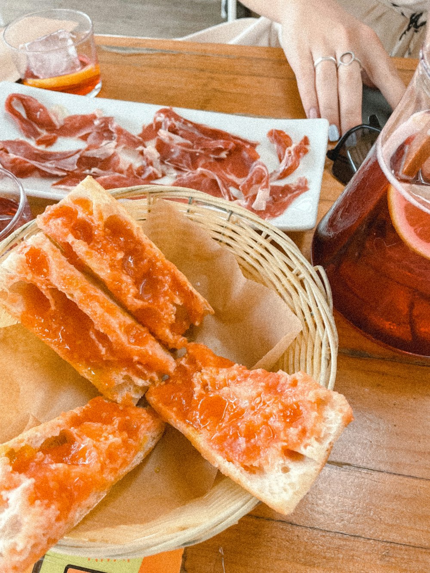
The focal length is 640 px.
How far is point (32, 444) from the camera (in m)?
0.35
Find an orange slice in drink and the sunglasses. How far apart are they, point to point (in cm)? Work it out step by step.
Orange slice in drink: pixel (66, 79), depth ~ 60.3 cm
Sunglasses: pixel (353, 149), depth ~ 51.4 cm
Offset across the image ~ 26.4 cm
Depth offset = 60.3 - 51.4 = 8.9 cm
Distance = sqrt(offset across the image**2 + depth offset**2) = sqrt(26.4**2 + 8.9**2) = 27.9 cm
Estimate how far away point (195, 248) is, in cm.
43.4
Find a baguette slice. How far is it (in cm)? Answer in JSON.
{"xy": [254, 423], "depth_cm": 35.8}
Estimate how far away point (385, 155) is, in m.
0.39
